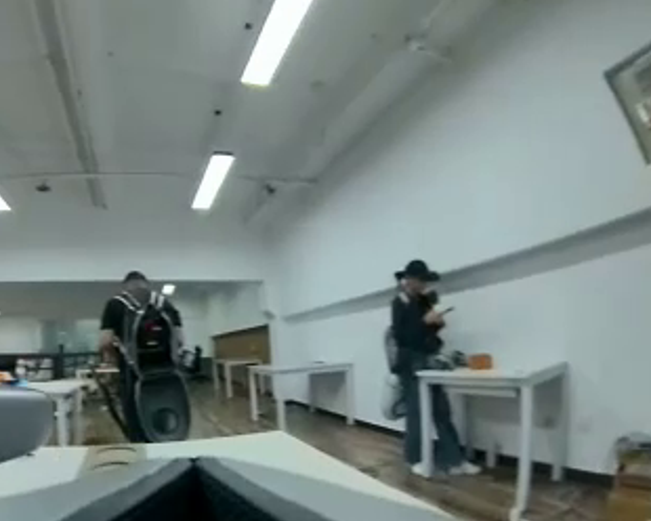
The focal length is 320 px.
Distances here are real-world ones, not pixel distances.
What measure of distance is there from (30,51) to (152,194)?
105.90 inches

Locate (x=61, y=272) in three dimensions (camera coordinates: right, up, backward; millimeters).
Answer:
(-3687, -72, -3477)

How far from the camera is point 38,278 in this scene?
3257mm

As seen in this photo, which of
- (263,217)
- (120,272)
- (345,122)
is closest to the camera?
(345,122)

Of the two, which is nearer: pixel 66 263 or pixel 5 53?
pixel 5 53

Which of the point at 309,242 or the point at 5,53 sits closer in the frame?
the point at 5,53

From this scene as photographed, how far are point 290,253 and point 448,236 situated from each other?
8.492 feet

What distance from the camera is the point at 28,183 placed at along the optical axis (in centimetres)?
303.0

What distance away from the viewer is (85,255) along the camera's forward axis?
372.4cm

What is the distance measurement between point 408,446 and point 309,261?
2646 mm

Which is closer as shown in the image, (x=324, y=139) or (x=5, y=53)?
(x=5, y=53)

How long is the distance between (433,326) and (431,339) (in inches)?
3.58

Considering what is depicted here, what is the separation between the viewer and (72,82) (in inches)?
77.92

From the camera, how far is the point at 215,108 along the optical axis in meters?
3.000

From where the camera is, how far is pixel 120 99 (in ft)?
8.192

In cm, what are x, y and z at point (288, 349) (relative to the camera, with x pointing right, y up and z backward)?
(-53.5, -141.2, -497.7)

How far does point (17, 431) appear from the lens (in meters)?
0.067

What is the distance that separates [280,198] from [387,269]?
2.199 m

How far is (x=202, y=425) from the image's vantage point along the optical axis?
133.08 inches

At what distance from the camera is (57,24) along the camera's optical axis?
1469 mm

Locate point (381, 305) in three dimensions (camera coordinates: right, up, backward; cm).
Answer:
(57.3, -44.9, -338.3)

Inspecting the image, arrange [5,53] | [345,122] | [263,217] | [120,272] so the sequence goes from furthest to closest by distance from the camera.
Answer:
[263,217] → [120,272] → [345,122] → [5,53]

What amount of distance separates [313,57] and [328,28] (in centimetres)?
30.4
